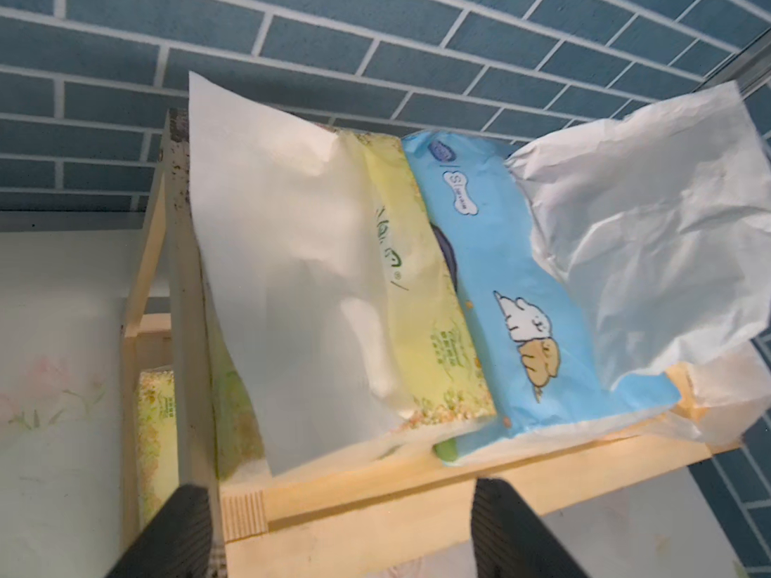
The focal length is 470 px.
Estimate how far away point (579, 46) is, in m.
0.452
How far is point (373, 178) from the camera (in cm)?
19.7
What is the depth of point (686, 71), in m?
0.564
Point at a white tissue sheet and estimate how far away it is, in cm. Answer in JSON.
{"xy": [663, 227], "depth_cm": 20.1}
